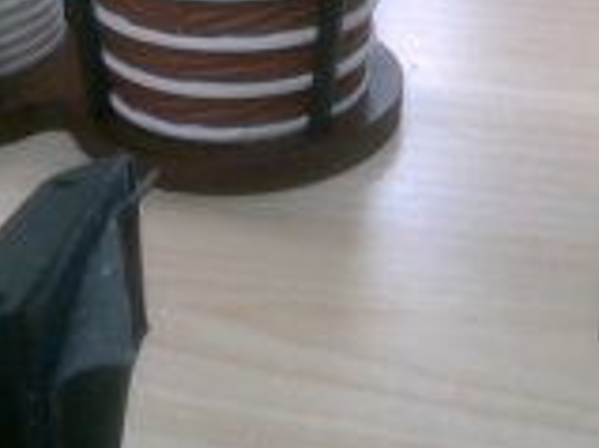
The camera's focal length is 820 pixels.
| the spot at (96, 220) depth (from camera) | 0.086 m |
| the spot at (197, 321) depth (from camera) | 0.190 m |
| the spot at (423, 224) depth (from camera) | 0.217 m |
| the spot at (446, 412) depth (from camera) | 0.167 m |
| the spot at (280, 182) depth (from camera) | 0.228 m |
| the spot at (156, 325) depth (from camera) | 0.189 m |
